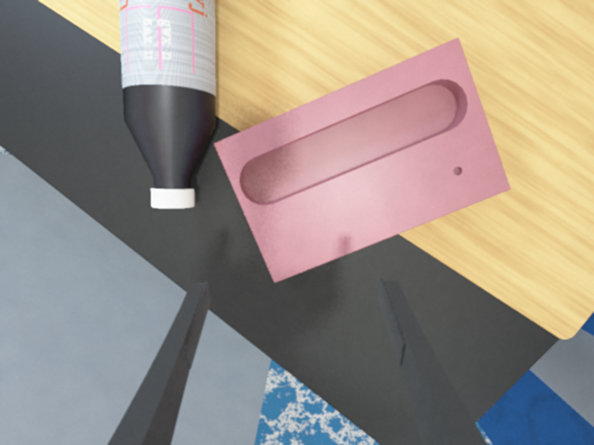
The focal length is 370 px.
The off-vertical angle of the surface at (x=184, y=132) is 46 deg.
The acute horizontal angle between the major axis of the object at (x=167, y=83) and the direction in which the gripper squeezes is 88 deg.
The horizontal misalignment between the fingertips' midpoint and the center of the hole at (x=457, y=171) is 0.12 m.
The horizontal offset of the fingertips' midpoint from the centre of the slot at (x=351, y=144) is 0.08 m.
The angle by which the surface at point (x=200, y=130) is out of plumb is 24 deg.
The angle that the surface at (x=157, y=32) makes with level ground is 7 deg.
